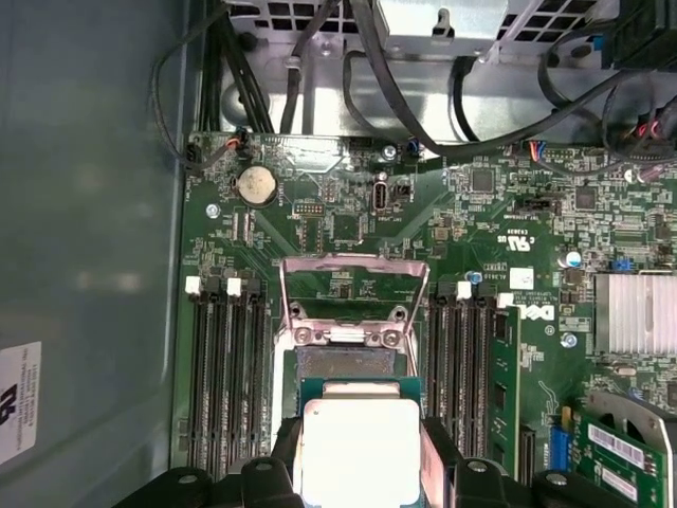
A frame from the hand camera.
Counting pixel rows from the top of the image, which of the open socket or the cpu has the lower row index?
the open socket
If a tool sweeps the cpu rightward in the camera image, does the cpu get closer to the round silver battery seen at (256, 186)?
no
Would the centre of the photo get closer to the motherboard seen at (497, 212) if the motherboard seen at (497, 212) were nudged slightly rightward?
no
